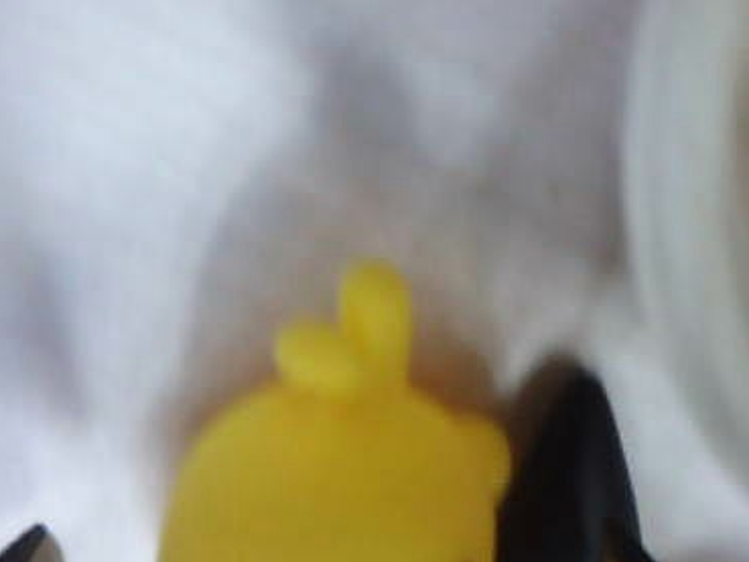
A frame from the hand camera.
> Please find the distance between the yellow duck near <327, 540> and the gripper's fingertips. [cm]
1.3
